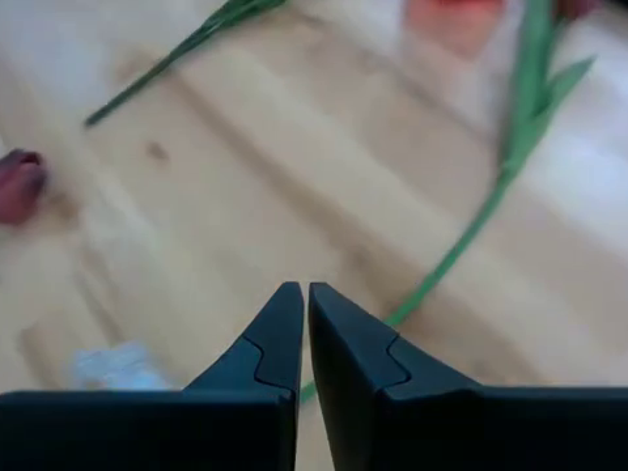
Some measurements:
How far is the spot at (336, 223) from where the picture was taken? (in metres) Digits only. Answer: 0.235
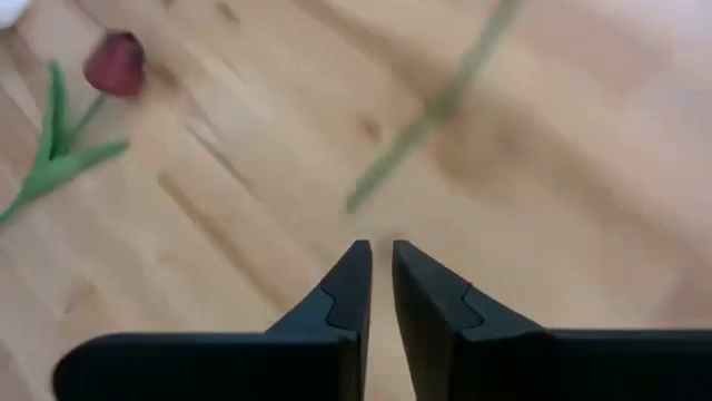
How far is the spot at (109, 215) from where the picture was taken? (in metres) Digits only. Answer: 0.268
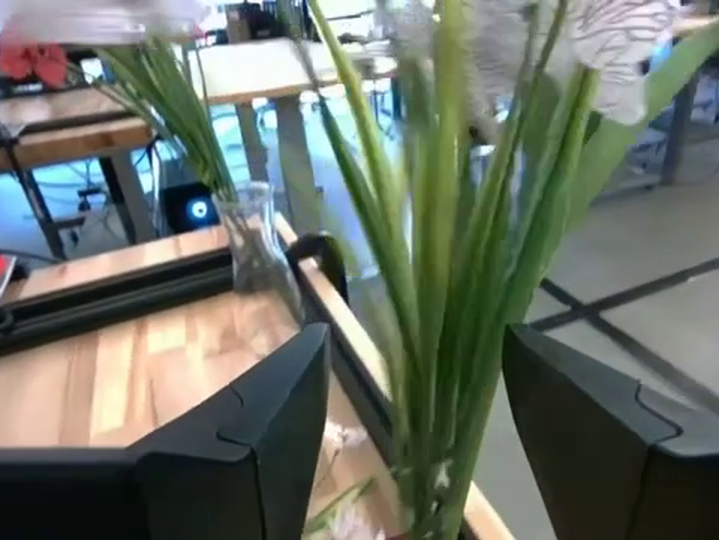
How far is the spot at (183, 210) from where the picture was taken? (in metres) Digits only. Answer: 2.017
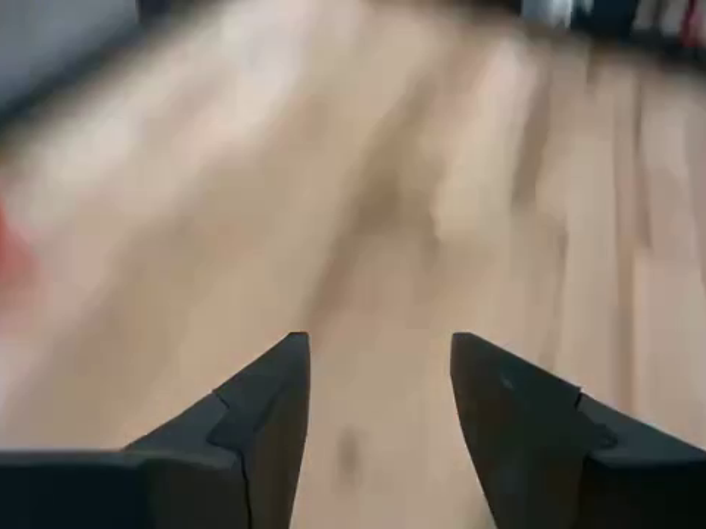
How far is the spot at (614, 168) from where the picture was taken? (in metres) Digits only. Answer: 0.377
